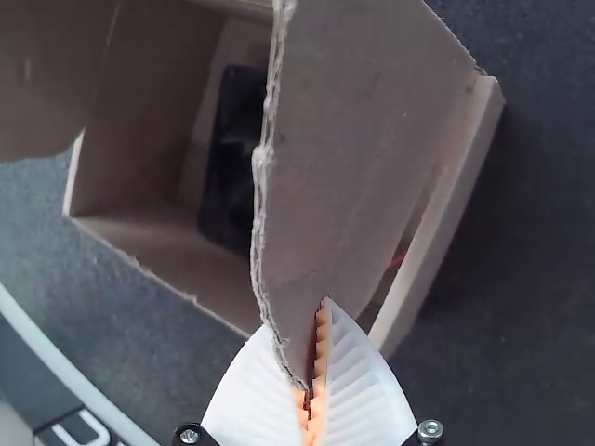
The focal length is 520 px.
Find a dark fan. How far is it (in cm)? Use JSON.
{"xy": [231, 157], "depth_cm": 26.7}
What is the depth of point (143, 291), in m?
0.348
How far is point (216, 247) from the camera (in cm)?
27.4
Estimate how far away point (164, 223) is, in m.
0.279
